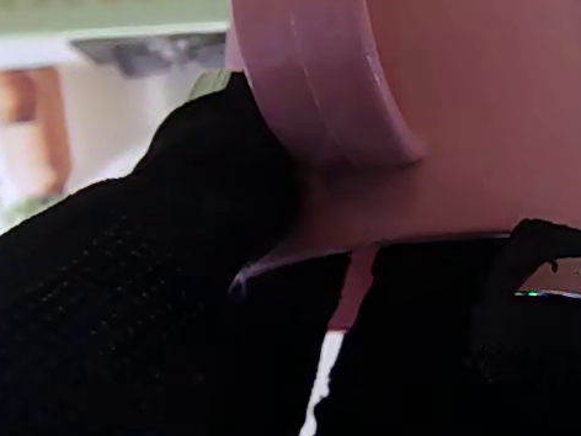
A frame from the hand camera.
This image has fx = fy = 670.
Input: Camera-to-point at [56, 419] range, in cm?
Output: The depth of the point at [56, 419] is 6.1 cm.
Input: Check: the point at [44, 129] nearer than 200 cm to camera?
Output: yes
Input: please estimate depth for the point at [70, 409]
Answer in cm.
Output: In camera coordinates, the point at [70, 409] has a depth of 6.2 cm.
